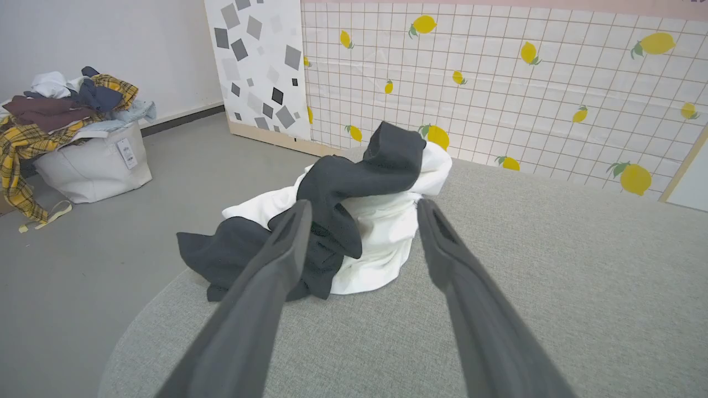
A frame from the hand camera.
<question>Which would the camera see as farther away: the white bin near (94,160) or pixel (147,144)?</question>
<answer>Pixel (147,144)</answer>
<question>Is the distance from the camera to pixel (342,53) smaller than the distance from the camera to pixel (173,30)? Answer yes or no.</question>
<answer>Yes</answer>
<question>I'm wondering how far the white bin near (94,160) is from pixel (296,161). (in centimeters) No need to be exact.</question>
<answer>76 cm</answer>
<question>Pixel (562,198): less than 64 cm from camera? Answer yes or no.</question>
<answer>Yes</answer>
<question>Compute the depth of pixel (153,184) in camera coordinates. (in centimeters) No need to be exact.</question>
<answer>115 cm</answer>
